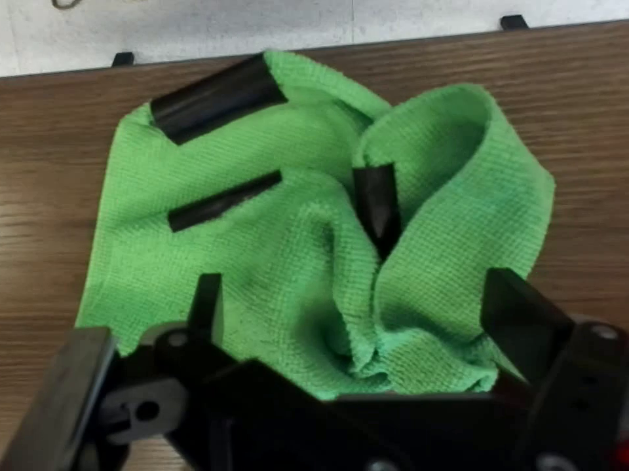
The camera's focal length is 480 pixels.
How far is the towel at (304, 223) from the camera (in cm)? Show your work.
Real size ≈ 18.3 cm
Edge pixels: (103, 183), (531, 268)
Size in the image = √((531 - 103)² + (268 - 183)²) = 436 px
Depth = focal length · real size / size in the image = 480 · 18.3 / 436 = 20.1 cm
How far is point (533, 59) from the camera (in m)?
0.20
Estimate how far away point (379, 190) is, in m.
0.19
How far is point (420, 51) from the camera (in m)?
0.20
